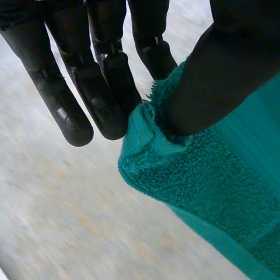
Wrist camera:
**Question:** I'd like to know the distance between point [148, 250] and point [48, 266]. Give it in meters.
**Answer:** 0.249 m

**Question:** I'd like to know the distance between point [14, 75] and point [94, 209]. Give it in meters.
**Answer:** 0.572 m

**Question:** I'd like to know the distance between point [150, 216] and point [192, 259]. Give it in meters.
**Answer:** 0.126 m

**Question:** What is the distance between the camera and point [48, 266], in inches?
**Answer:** 21.5 in

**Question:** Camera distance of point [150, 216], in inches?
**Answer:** 20.9 in

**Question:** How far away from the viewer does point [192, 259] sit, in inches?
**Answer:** 18.9 in

